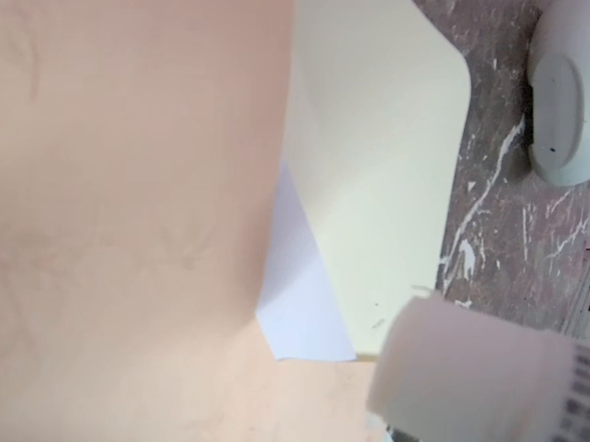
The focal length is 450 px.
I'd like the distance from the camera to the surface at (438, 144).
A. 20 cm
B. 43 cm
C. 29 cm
A.

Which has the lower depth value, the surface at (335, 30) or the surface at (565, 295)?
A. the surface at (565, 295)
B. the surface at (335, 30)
B.

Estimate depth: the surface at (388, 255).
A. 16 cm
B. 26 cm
A.

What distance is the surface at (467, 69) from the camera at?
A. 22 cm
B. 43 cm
A.

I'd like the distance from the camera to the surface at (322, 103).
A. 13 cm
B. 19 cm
A.

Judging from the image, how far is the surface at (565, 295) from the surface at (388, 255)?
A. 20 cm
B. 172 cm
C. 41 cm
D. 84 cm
C.

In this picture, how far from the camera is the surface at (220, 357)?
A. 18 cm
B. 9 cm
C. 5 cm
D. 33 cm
B.

